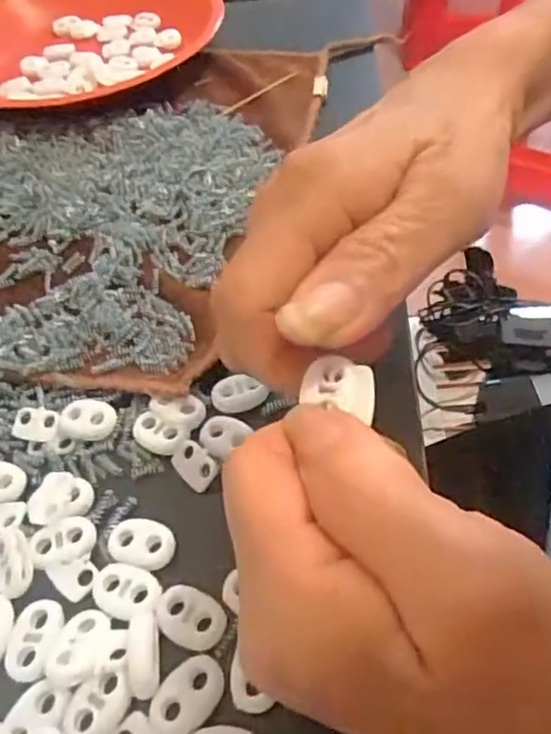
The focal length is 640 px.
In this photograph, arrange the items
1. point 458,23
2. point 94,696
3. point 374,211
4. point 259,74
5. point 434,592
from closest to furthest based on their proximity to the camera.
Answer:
point 434,592 → point 374,211 → point 94,696 → point 259,74 → point 458,23

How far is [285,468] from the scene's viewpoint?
15.4cm

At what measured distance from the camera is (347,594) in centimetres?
13.2

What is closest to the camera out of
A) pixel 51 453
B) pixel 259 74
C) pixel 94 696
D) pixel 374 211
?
pixel 374 211

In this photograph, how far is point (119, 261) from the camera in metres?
0.30

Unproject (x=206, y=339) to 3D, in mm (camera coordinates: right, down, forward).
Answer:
(-29, -12, 273)

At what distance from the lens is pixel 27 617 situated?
213 millimetres

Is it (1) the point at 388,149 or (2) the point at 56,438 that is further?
(2) the point at 56,438

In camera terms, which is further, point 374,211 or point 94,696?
point 94,696

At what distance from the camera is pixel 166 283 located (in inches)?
11.49

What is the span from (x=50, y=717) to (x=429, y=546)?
12.9cm

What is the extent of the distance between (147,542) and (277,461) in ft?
0.28

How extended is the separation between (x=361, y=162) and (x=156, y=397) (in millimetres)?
127

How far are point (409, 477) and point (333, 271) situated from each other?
2.18 inches

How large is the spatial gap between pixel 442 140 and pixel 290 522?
0.353 ft

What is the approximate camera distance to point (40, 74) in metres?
0.42

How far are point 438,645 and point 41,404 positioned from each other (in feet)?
0.62

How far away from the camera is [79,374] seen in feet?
0.87

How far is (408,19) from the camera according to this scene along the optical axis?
193.2 centimetres

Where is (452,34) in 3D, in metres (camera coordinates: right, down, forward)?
(0.596, -1.121, 2.027)

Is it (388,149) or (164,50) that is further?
(164,50)

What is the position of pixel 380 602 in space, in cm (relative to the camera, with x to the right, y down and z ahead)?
(2.1, 4.5, 13.0)

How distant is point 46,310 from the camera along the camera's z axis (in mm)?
291
